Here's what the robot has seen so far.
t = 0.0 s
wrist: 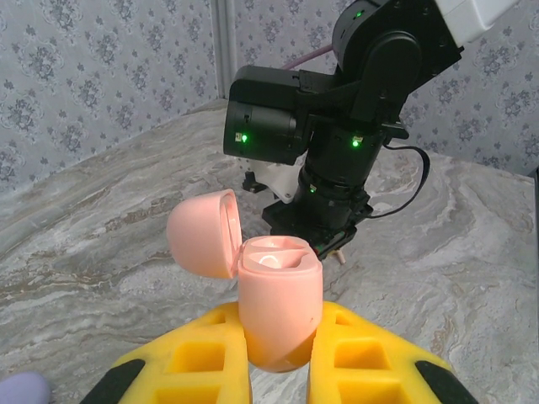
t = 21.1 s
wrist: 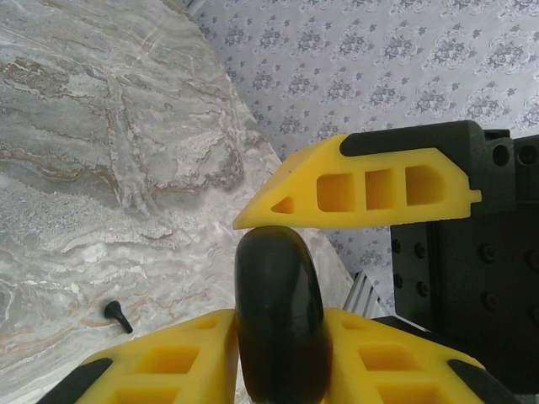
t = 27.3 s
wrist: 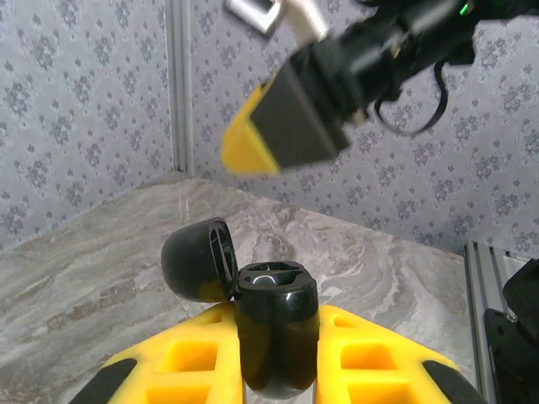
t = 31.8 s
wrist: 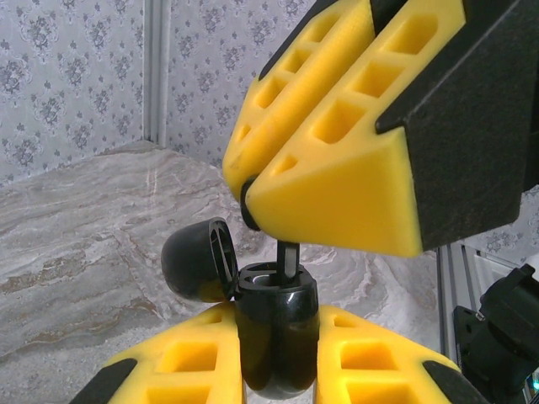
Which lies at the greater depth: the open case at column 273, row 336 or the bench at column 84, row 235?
the bench
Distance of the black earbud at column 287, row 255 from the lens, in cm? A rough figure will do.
8 cm
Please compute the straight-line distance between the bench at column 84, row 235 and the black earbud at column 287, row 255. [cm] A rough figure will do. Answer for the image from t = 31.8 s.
48 cm
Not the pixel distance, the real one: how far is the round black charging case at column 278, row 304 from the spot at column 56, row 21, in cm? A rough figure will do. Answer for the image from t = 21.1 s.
47 cm
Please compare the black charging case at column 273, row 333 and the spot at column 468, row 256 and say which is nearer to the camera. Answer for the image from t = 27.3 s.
the black charging case at column 273, row 333
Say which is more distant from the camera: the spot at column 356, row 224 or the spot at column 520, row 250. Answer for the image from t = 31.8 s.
the spot at column 520, row 250
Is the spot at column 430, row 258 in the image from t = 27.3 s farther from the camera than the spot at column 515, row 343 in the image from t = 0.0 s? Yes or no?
yes
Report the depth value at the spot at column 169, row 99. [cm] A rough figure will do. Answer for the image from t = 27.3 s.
83 cm
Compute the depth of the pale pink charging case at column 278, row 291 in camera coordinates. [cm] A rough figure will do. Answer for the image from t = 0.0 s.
7 cm
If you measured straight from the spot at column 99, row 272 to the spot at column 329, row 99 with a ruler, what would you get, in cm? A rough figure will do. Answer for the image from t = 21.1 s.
53 cm
